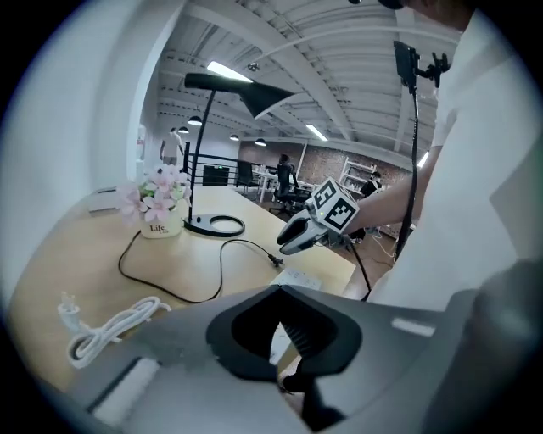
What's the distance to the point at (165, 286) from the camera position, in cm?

roughly 18.4 centimetres

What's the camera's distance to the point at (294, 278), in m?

roughly 0.265 metres

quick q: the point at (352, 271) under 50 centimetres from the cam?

yep

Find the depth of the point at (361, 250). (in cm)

roughly 219.3 centimetres

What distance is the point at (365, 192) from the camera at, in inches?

roughly 100.2 inches

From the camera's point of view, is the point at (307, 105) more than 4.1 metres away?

nope

